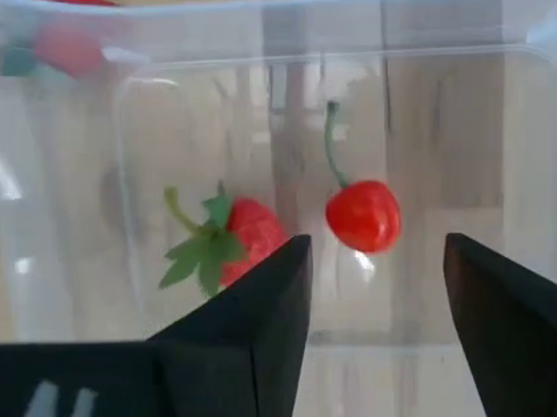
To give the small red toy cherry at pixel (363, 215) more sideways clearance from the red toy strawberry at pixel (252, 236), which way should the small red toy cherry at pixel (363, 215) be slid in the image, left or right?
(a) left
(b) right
b
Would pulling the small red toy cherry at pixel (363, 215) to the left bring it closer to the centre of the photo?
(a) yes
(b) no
a
